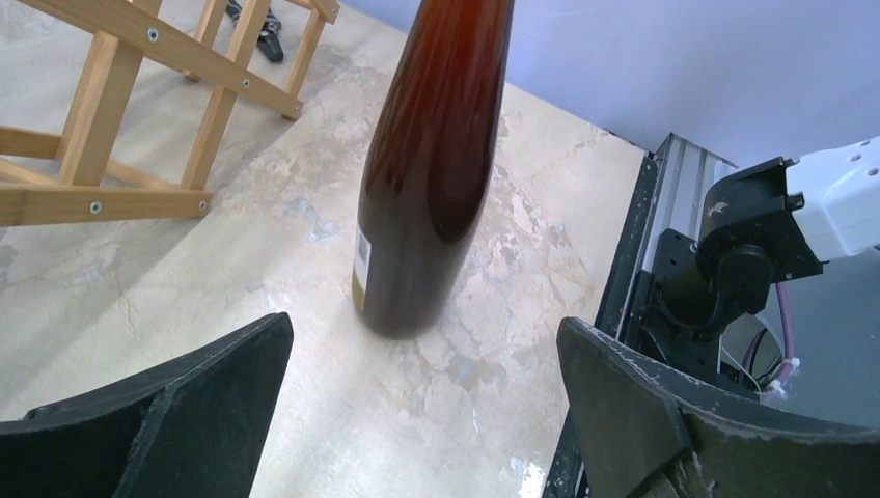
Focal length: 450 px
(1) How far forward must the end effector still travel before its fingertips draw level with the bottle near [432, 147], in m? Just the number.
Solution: 0.097
